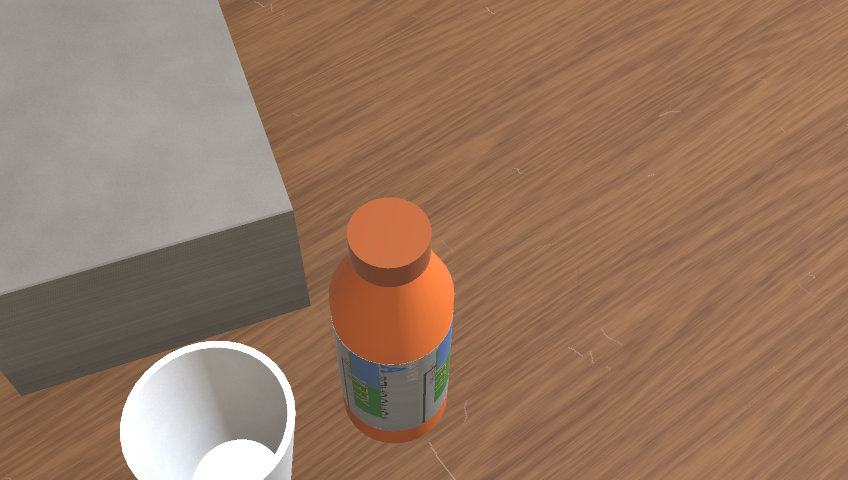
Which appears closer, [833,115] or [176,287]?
[176,287]

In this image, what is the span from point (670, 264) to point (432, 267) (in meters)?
0.188

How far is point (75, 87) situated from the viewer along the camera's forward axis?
1.476ft

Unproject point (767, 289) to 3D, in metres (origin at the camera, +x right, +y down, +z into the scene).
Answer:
(0.175, 0.025, 0.494)

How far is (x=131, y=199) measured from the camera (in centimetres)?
41.6

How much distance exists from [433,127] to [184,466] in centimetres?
23.3

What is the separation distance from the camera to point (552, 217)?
0.517m

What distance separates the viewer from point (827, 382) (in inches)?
18.35

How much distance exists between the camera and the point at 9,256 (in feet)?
1.312

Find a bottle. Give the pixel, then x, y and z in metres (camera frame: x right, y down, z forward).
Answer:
[392, 322], at (-0.012, 0.030, 0.359)

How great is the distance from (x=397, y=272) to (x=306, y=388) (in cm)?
14.5

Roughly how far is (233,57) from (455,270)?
15.2 cm

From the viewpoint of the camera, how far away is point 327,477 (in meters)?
0.438

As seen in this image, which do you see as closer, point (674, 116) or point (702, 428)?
point (702, 428)

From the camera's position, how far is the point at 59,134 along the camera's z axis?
1.427 ft

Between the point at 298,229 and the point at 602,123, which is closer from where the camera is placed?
the point at 298,229

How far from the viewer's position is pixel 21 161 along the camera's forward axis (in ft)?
1.399

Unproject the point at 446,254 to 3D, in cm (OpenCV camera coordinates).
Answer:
(1.2, 0.8, 50.3)
